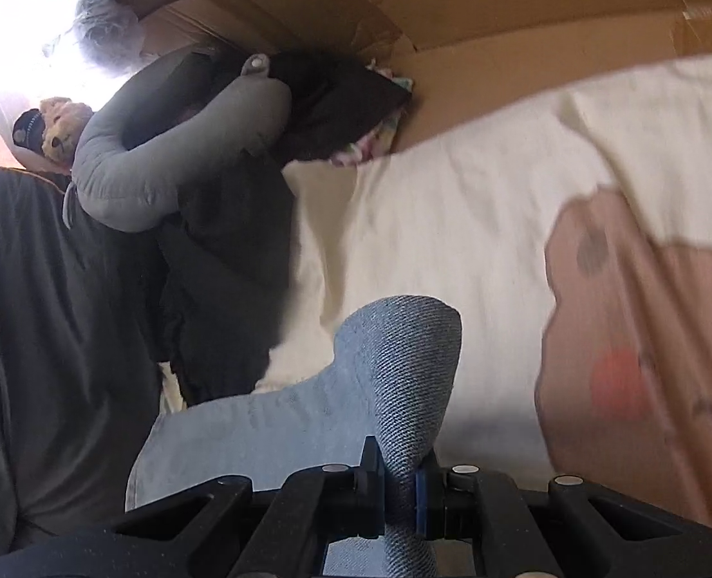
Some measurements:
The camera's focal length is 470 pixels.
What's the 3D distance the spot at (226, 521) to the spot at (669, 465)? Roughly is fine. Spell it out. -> eighteen centimetres
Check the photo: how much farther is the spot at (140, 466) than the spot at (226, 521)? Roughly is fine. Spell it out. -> thirty-eight centimetres
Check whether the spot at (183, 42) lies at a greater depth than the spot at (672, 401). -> yes
